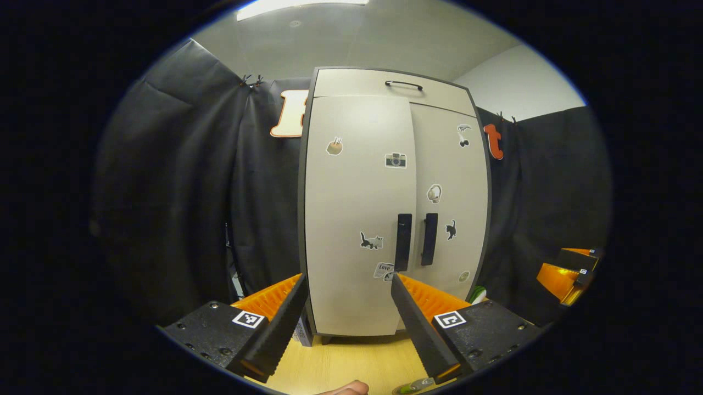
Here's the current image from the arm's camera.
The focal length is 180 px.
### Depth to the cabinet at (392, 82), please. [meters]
0.38 m.

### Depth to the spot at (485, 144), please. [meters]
0.38 m.

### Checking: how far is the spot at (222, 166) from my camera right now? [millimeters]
576 mm.

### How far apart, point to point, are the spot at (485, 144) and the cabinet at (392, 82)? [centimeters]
33 cm.

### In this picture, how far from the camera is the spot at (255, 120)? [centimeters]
68 cm.

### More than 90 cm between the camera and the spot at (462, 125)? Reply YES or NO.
NO.

